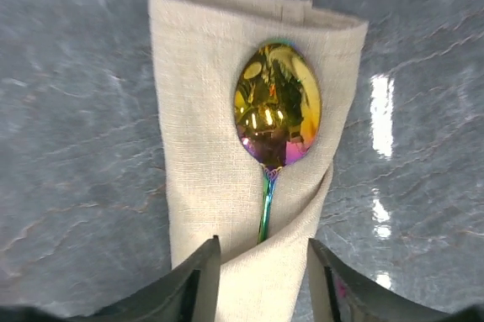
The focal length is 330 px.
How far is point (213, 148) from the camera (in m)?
0.172
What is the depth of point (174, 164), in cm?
17.3
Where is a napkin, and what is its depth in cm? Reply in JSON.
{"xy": [204, 37], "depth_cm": 13.4}
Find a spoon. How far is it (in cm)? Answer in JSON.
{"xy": [278, 102], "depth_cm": 14.7}
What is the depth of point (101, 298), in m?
0.264
